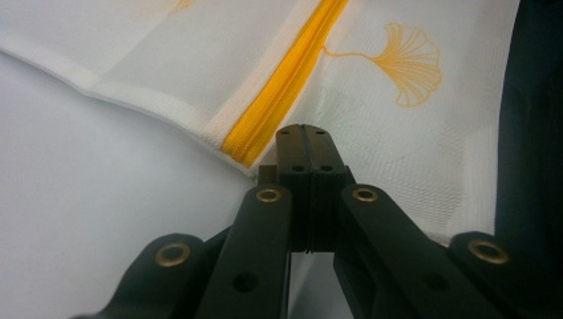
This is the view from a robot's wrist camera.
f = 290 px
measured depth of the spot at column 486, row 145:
11.9 centimeters.
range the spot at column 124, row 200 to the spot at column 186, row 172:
2.4 centimeters.
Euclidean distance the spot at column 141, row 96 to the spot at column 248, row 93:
4.6 centimeters.
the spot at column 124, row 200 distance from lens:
10.5 centimeters.
